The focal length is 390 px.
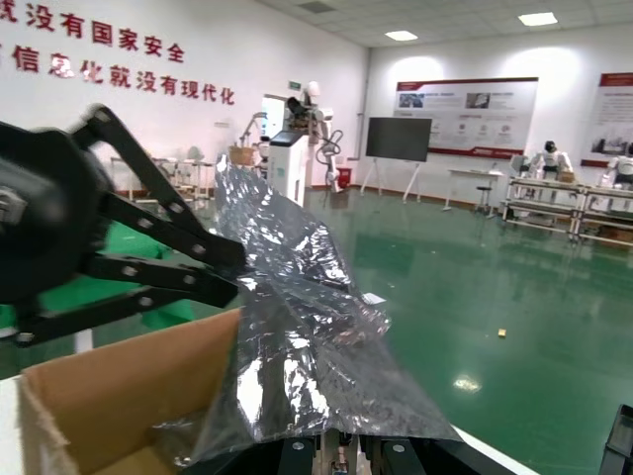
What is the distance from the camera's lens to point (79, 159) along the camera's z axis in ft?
0.535

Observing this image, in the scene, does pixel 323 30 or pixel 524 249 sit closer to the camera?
pixel 524 249

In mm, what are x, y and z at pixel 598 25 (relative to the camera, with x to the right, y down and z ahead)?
(3980, -3051, 5447)

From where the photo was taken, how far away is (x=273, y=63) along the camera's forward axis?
6.409m

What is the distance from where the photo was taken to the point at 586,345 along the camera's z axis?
2491mm

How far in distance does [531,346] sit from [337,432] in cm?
275.7

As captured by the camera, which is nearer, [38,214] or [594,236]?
[38,214]

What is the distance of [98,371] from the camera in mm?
435

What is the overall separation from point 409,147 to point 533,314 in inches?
173.78

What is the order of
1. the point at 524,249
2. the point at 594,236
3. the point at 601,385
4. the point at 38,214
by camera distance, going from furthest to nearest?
the point at 594,236 → the point at 524,249 → the point at 601,385 → the point at 38,214

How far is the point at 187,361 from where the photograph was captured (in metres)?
0.516

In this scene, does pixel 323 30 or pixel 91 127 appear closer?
pixel 91 127

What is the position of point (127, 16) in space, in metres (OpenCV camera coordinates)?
(-2.494, -2.913, 4.989)

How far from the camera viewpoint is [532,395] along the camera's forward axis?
195.7 cm

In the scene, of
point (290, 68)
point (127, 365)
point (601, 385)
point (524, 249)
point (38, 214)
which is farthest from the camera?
point (290, 68)

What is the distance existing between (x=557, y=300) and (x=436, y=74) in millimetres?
4846

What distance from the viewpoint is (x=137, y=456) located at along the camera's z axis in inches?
19.14

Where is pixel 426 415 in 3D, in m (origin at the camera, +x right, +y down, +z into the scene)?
(0.033, 0.054, 0.119)

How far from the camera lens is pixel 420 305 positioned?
2.902m

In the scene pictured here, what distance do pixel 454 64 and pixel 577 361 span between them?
5.657 metres

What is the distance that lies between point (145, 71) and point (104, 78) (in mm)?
550

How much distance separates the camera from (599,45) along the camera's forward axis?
5422mm

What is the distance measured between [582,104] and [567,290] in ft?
12.058
